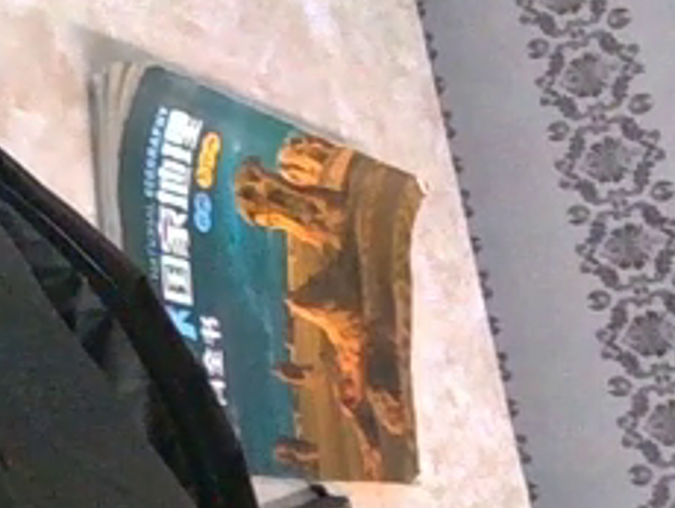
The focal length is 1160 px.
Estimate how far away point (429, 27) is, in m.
0.844
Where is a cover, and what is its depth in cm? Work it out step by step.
Pixel: (268, 230)
Opposite edges: (254, 467), (258, 109)
Span in pixels = sqrt((258 - 254)^2 + (467 - 109)^2) = 358 px
Real span: about 15.3 cm
Distance = focal length * real span / span in pixels = 1160 * 15.3 / 358 = 49.6 cm
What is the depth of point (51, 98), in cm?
44.3
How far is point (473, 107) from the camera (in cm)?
82.4
